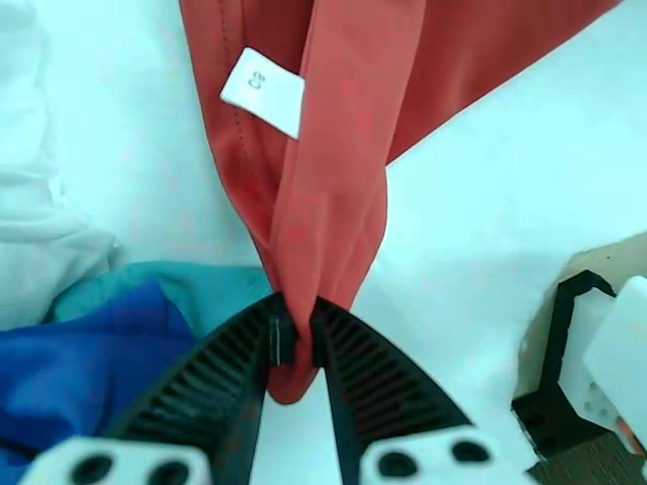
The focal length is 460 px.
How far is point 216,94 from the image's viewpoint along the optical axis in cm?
15.2

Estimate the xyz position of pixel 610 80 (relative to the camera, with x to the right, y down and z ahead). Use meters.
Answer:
(0.102, -0.057, 0.162)

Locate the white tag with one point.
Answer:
(264, 91)

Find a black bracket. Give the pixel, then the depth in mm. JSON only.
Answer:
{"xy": [552, 412], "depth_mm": 225}

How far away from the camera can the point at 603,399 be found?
20.1 centimetres

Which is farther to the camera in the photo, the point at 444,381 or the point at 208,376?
the point at 444,381

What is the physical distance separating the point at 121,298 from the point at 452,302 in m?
0.135

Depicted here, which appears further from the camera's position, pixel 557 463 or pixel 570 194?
pixel 557 463

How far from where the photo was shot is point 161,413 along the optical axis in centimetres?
8.5

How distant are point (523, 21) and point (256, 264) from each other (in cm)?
13.0

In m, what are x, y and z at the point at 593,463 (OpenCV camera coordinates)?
(0.141, 0.116, 0.238)

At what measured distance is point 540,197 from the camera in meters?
0.180

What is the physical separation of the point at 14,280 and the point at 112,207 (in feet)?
0.150

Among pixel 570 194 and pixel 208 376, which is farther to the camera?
pixel 570 194

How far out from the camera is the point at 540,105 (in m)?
0.166

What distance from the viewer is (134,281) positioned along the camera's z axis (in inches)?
7.34

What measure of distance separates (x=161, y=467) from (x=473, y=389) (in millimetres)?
181

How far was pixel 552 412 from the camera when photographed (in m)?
0.225

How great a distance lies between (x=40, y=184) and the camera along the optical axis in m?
0.143
